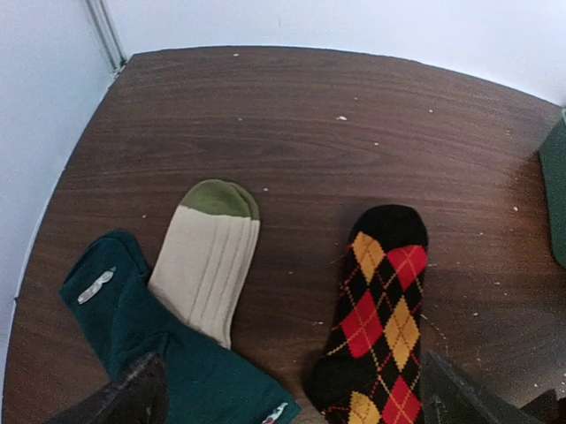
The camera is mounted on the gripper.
camera to the surface at (195, 137) distance pls
A. 54 cm B. 33 cm
B. 33 cm

From the viewpoint of this shot, is the surface at (397, 281) under 60 cm away?
A. No B. Yes
B. Yes

what is distance of the surface at (377, 214) to the camera
A. 26 cm B. 52 cm
A. 26 cm

Range to the surface at (56, 118)?
A. 54 cm B. 32 cm
B. 32 cm

